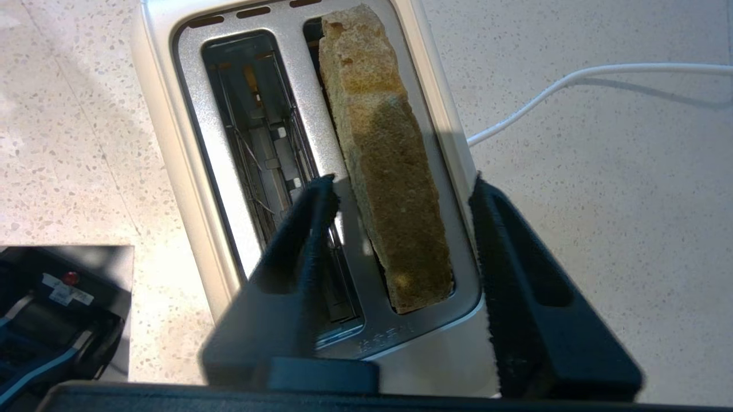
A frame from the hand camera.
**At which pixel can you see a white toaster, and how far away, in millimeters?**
(x=171, y=143), 139 millimetres

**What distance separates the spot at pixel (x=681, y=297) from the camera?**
approximately 379 millimetres

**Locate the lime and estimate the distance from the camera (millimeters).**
I don't see the lime anywhere in the frame.

